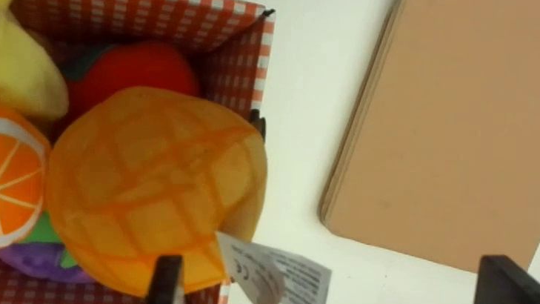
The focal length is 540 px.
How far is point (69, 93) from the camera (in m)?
0.26
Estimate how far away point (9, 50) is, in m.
0.22
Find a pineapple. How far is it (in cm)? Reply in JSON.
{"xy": [157, 187], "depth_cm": 17.9}
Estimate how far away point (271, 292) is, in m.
0.17
